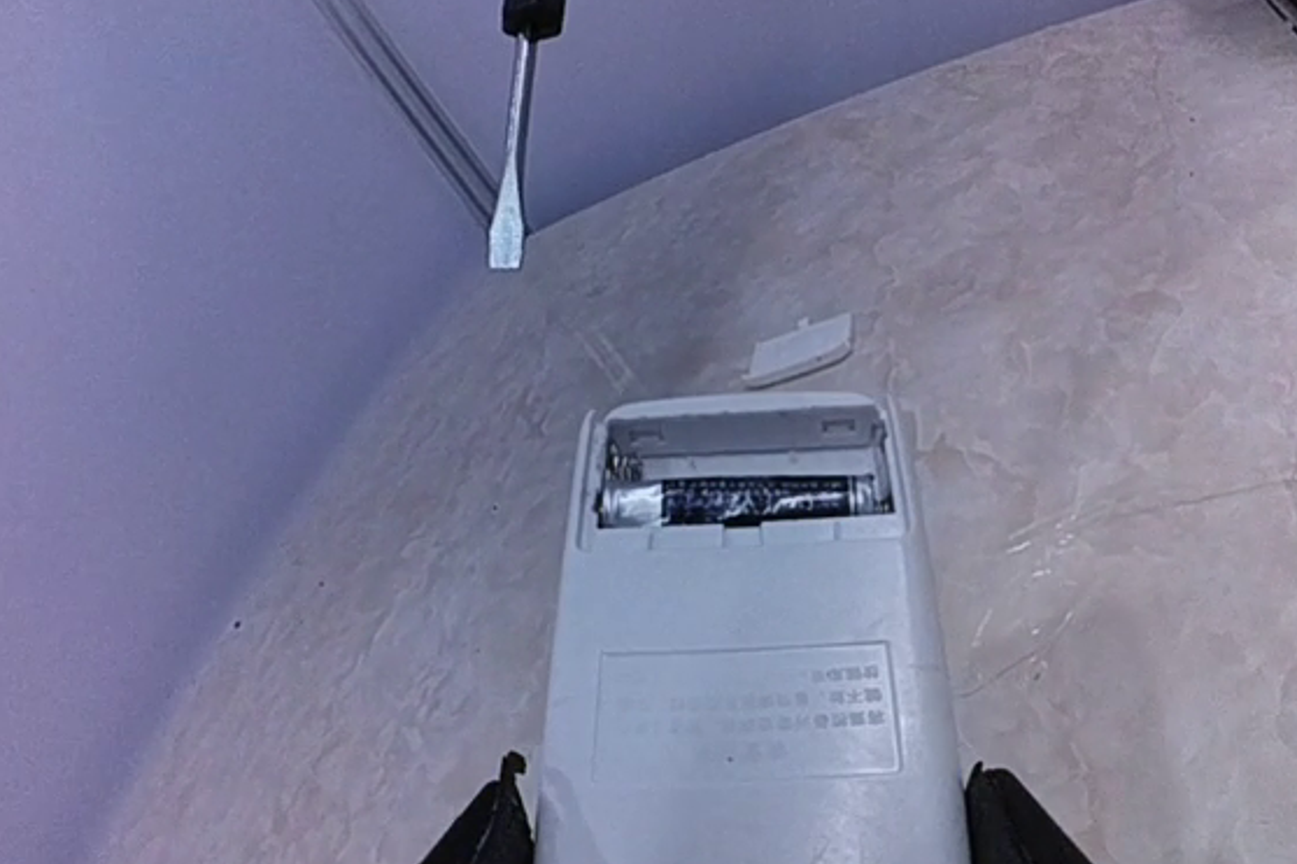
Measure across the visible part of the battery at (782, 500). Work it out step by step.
Real size ≈ 4.4 cm
Edge pixels: (599, 504), (883, 498)
Apparent size = √((883 - 599)² + (504 - 498)²) = 284 px
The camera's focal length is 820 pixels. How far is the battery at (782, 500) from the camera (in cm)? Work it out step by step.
Distance = focal length · real size / apparent size = 820 · 4.4 / 284 = 12.7 cm
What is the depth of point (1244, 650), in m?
0.166
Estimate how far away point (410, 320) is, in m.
0.745
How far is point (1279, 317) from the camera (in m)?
0.230
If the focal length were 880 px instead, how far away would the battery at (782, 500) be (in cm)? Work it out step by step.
Distance = focal length · real size / apparent size = 880 · 4.4 / 284 = 13.6 cm
